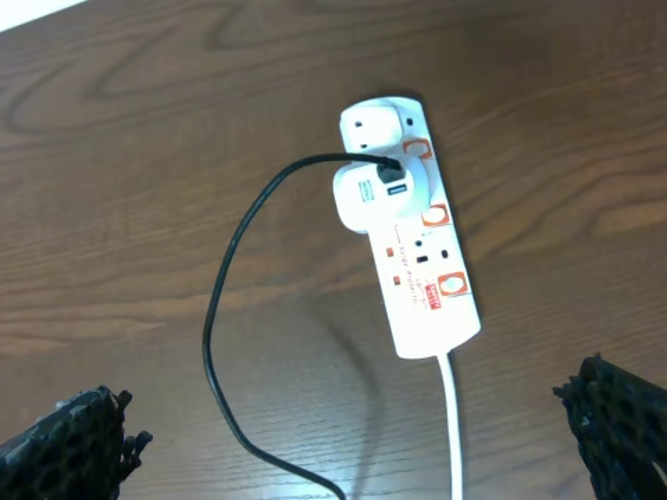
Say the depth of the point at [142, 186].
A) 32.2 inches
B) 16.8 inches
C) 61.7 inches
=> B
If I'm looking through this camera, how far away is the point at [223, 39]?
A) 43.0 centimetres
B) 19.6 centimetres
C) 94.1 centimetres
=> A
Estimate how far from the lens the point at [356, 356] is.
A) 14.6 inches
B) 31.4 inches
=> A
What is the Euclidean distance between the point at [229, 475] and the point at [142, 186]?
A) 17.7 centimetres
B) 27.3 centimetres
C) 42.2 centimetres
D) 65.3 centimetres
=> B
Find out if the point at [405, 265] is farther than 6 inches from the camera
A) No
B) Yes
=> B
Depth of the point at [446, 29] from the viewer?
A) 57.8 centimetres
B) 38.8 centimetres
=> B
